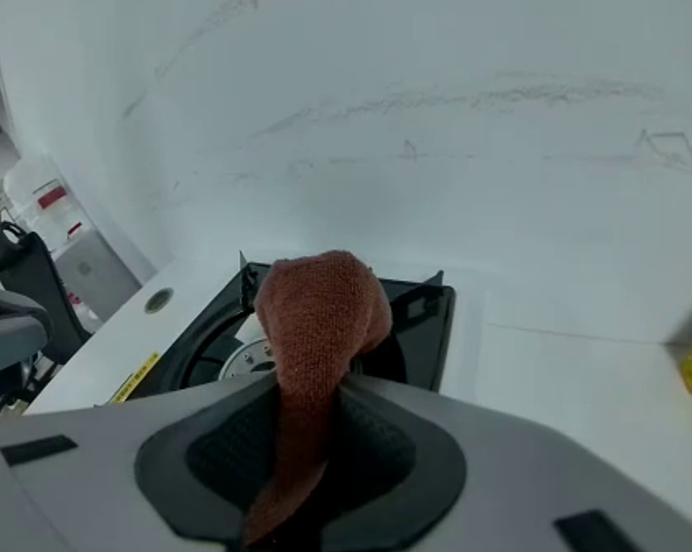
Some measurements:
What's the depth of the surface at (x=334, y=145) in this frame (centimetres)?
17.6

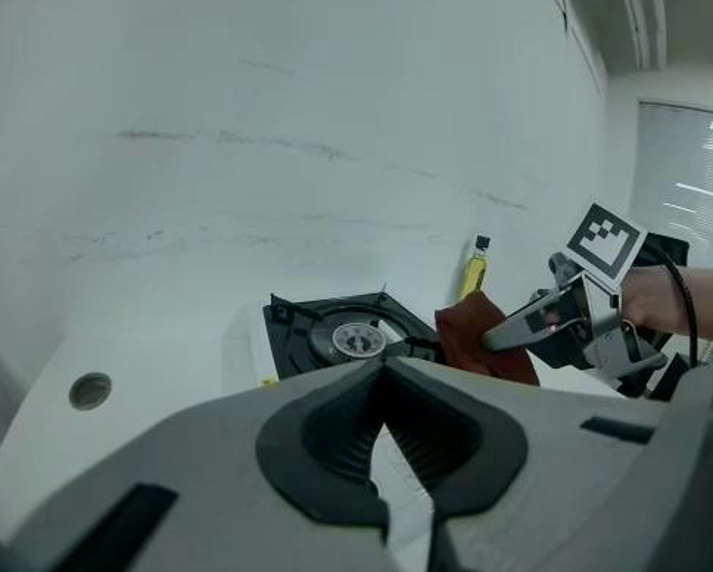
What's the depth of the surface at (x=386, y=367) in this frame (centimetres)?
10.4

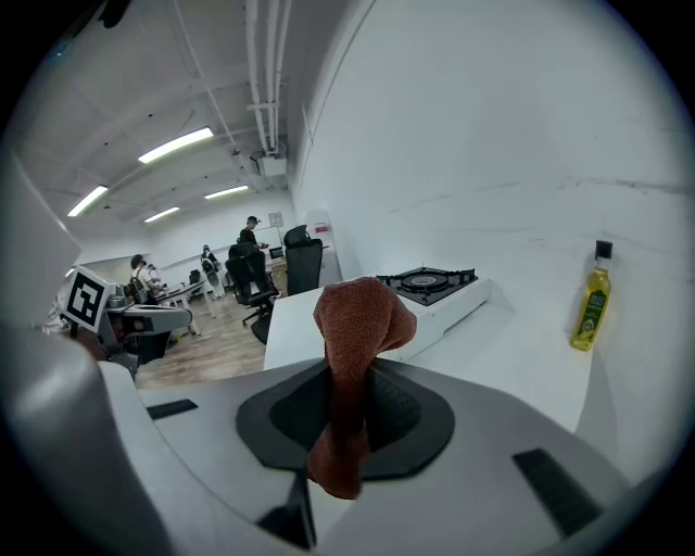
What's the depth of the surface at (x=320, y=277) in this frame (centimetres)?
179.3

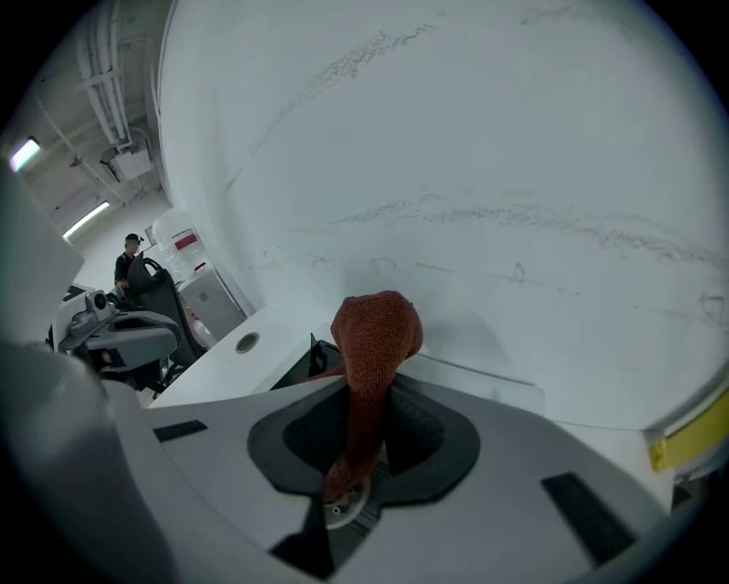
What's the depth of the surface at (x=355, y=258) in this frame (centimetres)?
15.1

